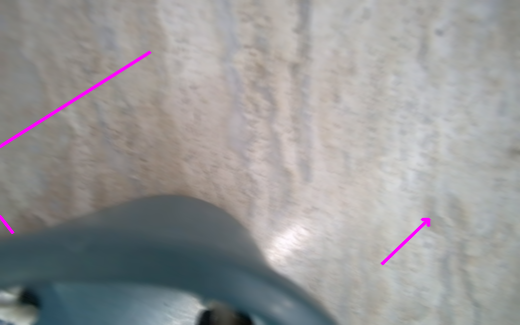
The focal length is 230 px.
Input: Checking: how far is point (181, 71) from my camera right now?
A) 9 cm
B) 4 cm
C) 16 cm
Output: A) 9 cm
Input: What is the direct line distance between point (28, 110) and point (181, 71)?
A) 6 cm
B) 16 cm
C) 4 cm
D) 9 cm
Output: A) 6 cm
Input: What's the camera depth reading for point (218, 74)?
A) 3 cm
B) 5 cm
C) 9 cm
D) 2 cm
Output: C) 9 cm
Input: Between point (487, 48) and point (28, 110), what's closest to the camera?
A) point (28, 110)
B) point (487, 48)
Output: A) point (28, 110)
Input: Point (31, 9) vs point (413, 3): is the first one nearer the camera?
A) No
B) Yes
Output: B) Yes
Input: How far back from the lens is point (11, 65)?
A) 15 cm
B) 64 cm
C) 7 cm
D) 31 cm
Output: C) 7 cm
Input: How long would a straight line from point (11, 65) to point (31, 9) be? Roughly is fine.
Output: 2 cm.
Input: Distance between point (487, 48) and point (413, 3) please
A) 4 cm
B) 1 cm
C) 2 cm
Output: A) 4 cm
